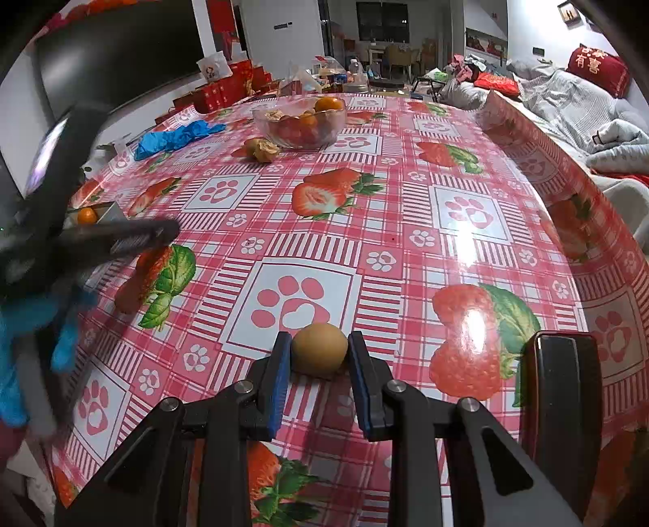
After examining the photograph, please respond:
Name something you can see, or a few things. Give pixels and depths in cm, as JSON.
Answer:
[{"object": "small brown fruit", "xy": [320, 354], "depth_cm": 10.4}]

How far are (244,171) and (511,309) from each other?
29.8 centimetres

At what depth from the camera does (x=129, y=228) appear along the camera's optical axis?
0.363 ft

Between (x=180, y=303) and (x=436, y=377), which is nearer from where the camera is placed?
(x=436, y=377)

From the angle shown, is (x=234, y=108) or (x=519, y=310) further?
(x=234, y=108)

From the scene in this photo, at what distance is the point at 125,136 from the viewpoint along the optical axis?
130.1 centimetres

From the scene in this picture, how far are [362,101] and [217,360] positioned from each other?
1.787ft

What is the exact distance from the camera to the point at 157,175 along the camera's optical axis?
32.5cm

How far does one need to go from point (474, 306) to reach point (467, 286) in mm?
15

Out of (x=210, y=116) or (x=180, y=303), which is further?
(x=210, y=116)

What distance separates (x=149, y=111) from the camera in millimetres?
1496

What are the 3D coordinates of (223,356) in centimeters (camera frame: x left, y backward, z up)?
(5.6, -13.4, -4.7)

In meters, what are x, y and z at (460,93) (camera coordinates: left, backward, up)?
(-1.238, -1.446, 1.598)

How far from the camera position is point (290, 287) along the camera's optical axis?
0.159 meters

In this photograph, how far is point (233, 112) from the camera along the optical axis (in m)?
0.495

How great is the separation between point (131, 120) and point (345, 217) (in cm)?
235.8

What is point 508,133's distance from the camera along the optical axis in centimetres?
27.6

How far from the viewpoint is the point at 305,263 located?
17.0 cm
